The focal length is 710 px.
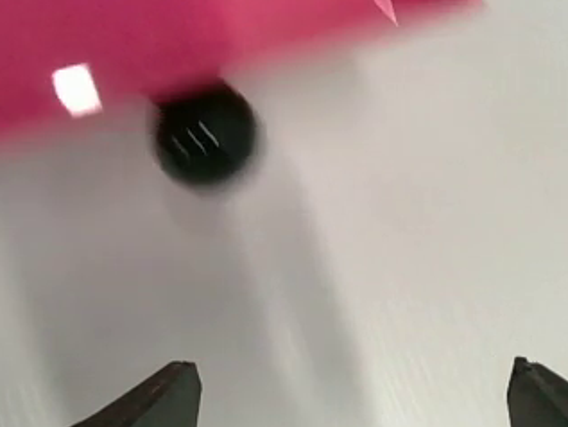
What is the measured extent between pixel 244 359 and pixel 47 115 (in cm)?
13.6

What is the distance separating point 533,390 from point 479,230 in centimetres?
20.9

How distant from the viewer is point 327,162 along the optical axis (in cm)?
32.6

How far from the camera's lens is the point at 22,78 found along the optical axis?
8.43 inches

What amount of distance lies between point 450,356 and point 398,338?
0.026 meters

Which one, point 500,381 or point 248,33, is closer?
point 248,33

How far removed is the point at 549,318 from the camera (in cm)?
32.0

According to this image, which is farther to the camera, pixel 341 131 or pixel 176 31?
pixel 341 131

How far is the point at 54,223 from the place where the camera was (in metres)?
0.306

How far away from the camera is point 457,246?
32.4 cm

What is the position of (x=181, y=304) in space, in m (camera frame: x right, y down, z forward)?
(-0.043, 0.039, 0.304)

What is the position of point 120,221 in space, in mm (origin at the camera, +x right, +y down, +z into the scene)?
(-68, 4, 309)

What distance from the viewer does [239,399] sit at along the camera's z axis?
298 mm

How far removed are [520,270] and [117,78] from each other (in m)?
0.203

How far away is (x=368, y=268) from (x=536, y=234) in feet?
0.281

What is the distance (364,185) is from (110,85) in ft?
0.466

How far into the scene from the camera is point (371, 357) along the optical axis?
0.307 meters

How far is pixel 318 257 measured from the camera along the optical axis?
0.315 m

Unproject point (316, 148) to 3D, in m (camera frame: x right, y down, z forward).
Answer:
(0.015, -0.029, 0.327)

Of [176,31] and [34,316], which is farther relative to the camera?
[34,316]

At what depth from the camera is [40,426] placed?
289mm
